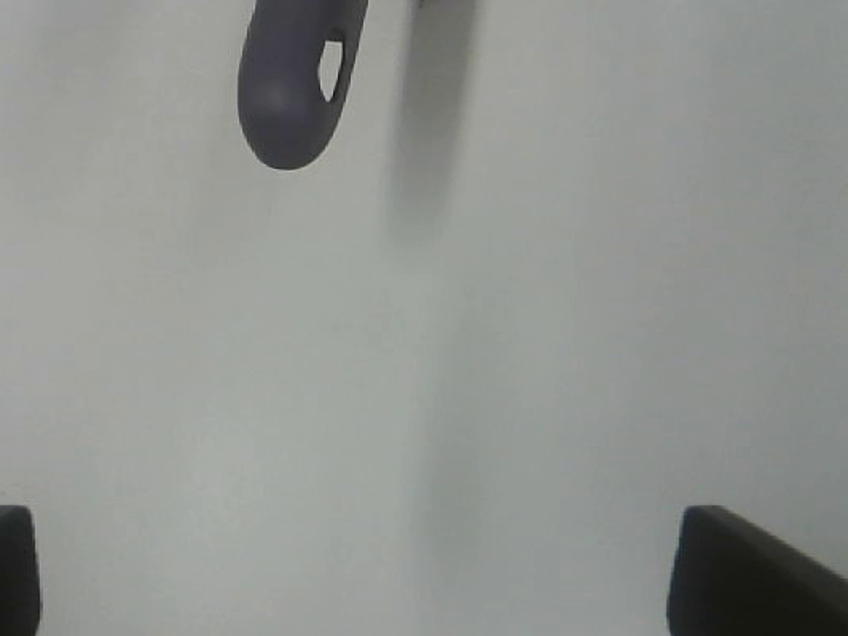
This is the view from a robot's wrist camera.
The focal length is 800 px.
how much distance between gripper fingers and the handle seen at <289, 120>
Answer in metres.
0.145 metres
